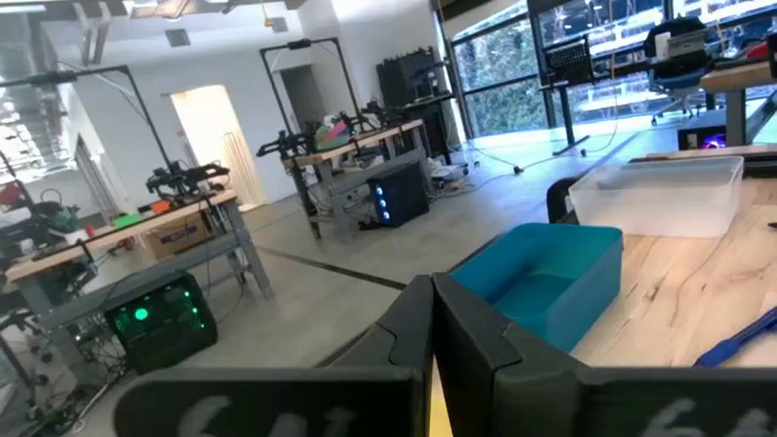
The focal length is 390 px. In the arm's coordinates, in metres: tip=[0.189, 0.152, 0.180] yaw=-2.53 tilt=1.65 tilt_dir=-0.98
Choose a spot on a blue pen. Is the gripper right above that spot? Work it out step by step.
Blue pen: at (726, 347)
Where the gripper would land: below the image
Offset right in the image ≈ 0.207 m
Offset up in the image ≈ 0.169 m
Image right, in the arm's axes = (cos(yaw), sin(yaw)) = (cos(-2.53), sin(-2.53)) = (-0.819, -0.574)
Image up, in the arm's axes = (-sin(yaw), cos(yaw)) = (0.574, -0.819)
Move = offset right · image right + offset up · image up = 0.207 · (-0.819, -0.574) + 0.169 · (0.574, -0.819) = (-0.073, -0.257) m
New position = tip + move = (0.189, 0.152) + (-0.073, -0.257) = (0.116, -0.105) m
Length of the move = √((-0.073)² + (-0.257)²) = 0.267 m
Lined up (within 0.02 m)? 0.267 ≥ 0.02, so no
